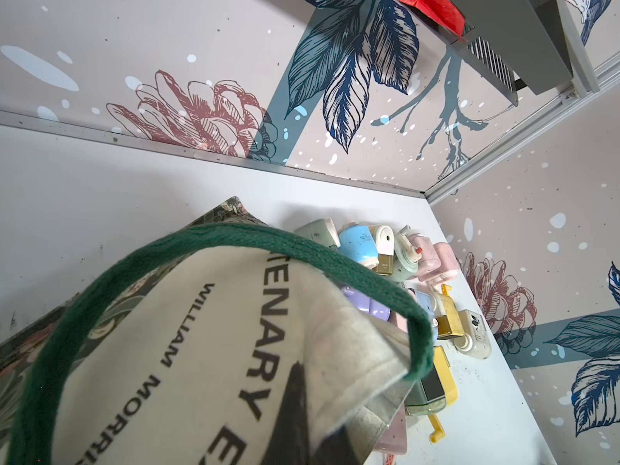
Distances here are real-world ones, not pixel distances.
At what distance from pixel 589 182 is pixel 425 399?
24.63 inches

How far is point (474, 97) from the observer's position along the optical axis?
568mm

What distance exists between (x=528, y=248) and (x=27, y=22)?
0.998m

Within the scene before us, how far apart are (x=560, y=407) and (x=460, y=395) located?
1.145ft

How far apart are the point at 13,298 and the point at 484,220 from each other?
0.960 meters

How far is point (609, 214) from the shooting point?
57.6cm

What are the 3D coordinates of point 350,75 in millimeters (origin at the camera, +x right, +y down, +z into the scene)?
(68, -248, 434)

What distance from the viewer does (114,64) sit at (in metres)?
0.315

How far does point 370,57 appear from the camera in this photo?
0.418m

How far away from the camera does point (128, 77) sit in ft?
1.087

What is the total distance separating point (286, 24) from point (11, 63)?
319 mm

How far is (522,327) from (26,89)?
106.7 centimetres

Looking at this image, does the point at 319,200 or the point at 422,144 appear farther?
the point at 422,144

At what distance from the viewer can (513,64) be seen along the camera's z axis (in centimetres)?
28.6

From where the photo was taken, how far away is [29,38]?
271 mm

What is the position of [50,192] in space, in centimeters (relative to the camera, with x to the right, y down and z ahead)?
(-29.5, -4.3, 29.0)

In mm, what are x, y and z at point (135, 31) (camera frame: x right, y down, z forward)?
(-203, -219, 295)

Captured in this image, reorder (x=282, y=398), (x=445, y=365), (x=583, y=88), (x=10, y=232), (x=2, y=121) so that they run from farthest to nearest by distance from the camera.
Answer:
(x=583, y=88) > (x=445, y=365) > (x=2, y=121) > (x=10, y=232) > (x=282, y=398)

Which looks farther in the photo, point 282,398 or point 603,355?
point 603,355

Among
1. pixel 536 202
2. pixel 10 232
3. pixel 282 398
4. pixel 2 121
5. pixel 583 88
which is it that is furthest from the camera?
pixel 536 202

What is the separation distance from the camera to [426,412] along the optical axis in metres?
0.373

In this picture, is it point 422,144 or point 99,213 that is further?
point 422,144

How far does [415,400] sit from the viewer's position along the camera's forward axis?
366 millimetres
